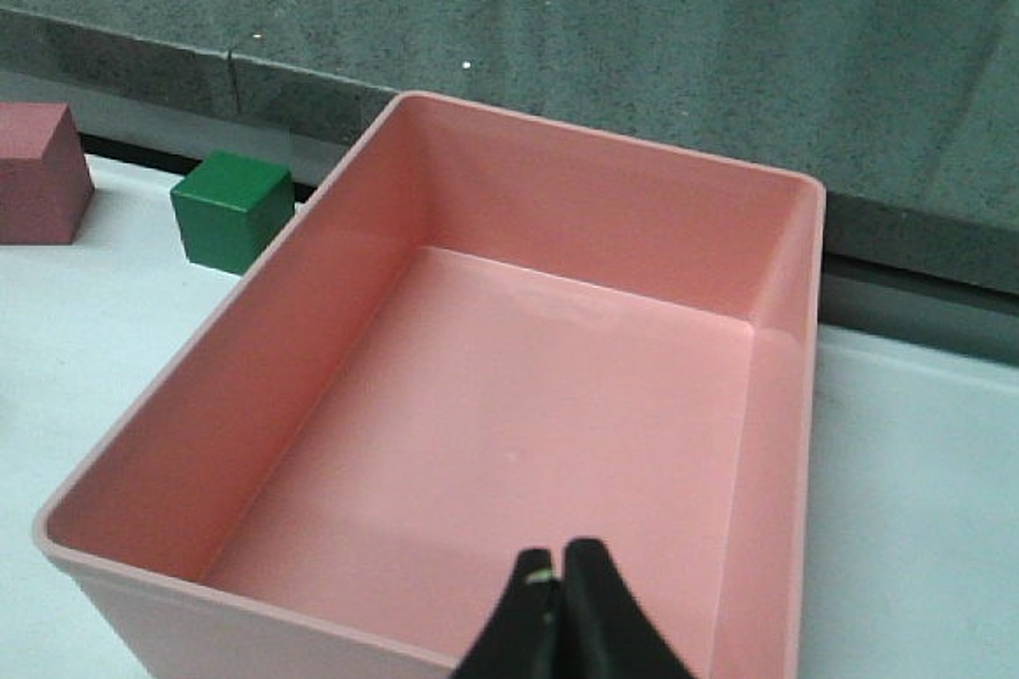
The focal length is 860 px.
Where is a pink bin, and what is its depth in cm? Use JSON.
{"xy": [528, 332], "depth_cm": 50.6}
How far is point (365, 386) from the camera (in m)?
0.459
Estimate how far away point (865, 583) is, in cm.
41.3
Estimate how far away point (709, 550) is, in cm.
41.1
